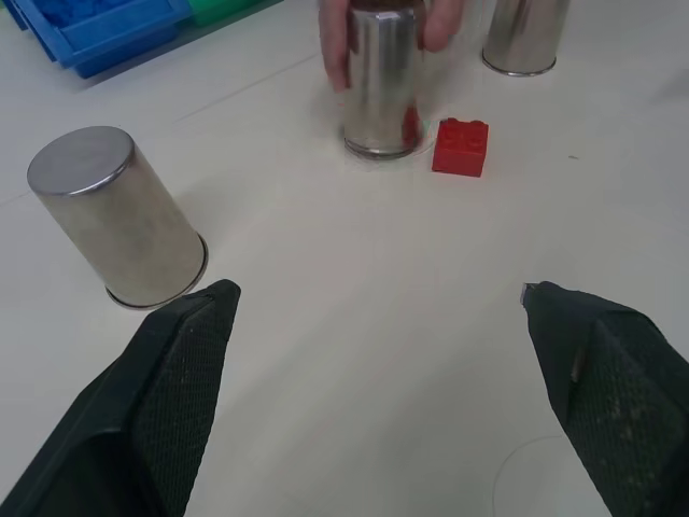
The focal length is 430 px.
From the image, the width of the red block is estimated at 3 centimeters.
Of the small steel cup at (92,177) and the red block, the more remote from the camera is the red block.
